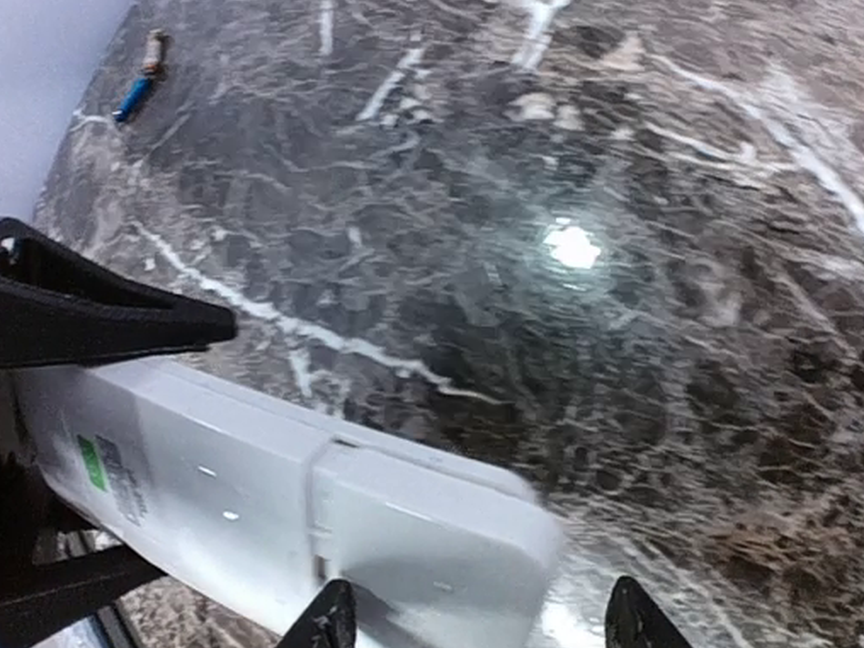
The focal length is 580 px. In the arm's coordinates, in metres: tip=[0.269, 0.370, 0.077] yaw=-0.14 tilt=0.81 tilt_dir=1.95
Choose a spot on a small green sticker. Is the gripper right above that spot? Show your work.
Small green sticker: at (89, 453)
Going straight down, the gripper lands at: (481, 606)
Gap right in the image ≈ -0.088 m
Gap up in the image ≈ 0.023 m
Image right, in the arm's axes = (cos(yaw), sin(yaw)) = (cos(-0.14), sin(-0.14)) = (0.990, -0.140)
Image up, in the arm's axes = (-sin(yaw), cos(yaw)) = (0.140, 0.990)
Move = gap right × image right + gap up × image up = -0.088 × (0.990, -0.140) + 0.023 × (0.140, 0.990) = (-0.084, 0.035) m
Goal = tip + move = (0.269, 0.370) + (-0.084, 0.035) = (0.185, 0.405) m
Distance to move = √((-0.084)² + 0.035²) = 0.091 m
Lined up (within 0.02 m)? 0.091 ≥ 0.02, so no
